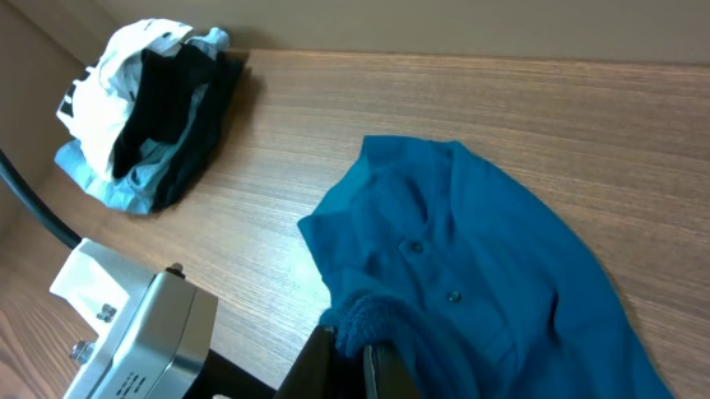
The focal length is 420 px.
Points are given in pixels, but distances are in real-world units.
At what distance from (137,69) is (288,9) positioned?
218 millimetres

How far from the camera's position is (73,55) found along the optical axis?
79.8 cm

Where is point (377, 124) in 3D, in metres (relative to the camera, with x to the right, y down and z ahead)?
(0.028, -0.092, 0.507)

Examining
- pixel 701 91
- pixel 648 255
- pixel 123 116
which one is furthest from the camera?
pixel 123 116

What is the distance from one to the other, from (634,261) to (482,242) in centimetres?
11.8

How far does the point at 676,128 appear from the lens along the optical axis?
0.37 meters

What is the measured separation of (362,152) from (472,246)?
178 mm

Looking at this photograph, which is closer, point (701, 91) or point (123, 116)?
point (701, 91)

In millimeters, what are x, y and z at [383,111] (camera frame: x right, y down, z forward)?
(35, -110, 514)

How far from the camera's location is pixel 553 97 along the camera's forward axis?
431 mm

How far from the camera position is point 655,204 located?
1.143 ft

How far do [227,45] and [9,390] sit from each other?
0.59m

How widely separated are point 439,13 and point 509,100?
0.12 m

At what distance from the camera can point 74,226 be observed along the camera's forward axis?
2.171 ft

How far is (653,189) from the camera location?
35.5 cm

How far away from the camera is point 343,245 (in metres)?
0.43

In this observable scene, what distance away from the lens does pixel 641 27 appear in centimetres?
37.5

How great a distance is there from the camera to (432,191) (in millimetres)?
419

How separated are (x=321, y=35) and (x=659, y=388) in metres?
0.54

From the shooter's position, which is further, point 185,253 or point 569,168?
point 185,253

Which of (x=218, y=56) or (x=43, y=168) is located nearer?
(x=218, y=56)

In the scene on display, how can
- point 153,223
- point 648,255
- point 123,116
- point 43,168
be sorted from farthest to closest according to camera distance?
point 43,168
point 153,223
point 123,116
point 648,255

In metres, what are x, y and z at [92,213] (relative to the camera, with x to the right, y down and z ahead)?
(-0.427, 0.023, 0.658)
